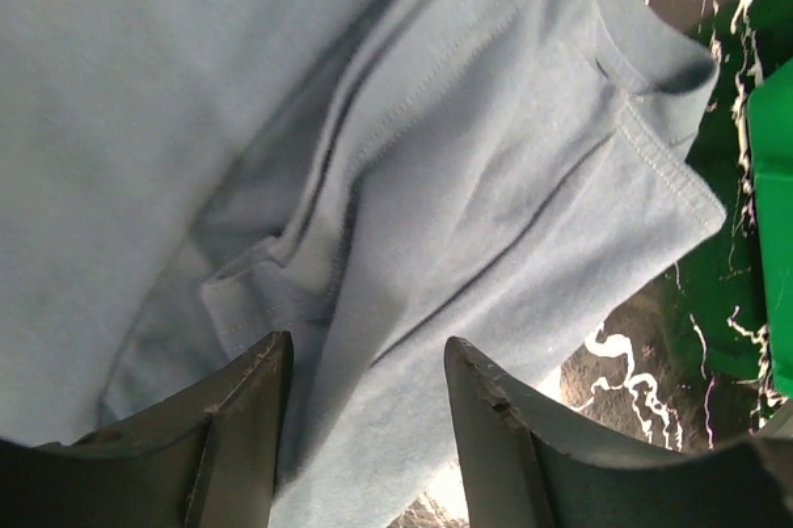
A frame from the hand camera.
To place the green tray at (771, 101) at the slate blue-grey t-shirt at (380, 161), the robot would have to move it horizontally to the left in the image.
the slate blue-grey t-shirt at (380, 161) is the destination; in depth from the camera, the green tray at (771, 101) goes closer
